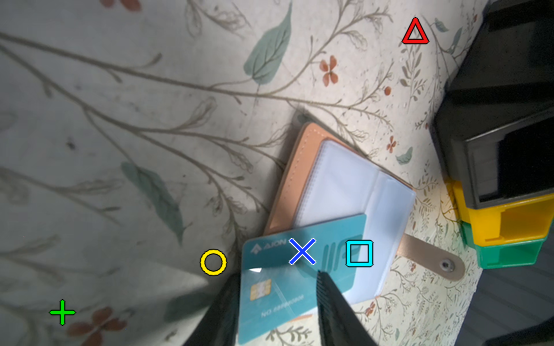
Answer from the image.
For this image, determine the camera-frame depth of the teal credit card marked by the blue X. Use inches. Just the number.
4.1

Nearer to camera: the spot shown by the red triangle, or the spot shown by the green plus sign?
spot shown by the green plus sign

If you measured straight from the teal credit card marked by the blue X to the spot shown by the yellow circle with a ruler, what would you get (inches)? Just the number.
1.8

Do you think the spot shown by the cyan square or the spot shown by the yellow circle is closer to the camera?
spot shown by the yellow circle

